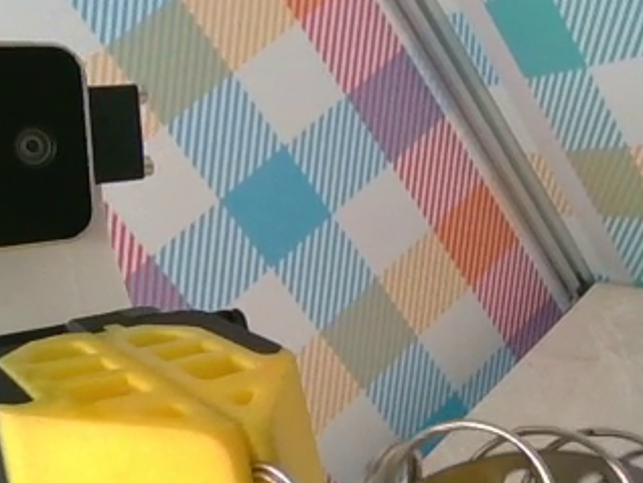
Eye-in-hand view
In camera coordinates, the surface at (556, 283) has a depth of 38.0 inches.
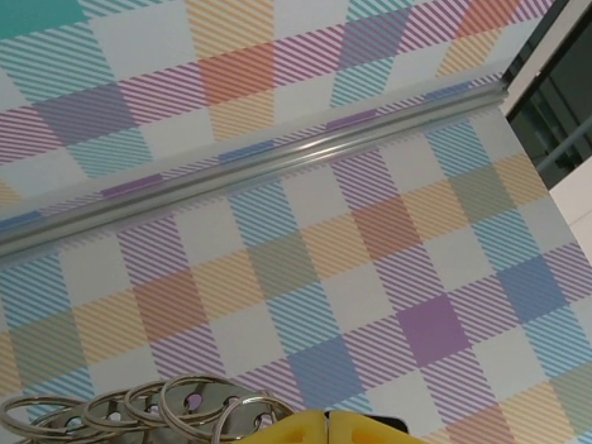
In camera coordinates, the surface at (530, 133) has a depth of 122.8 inches.
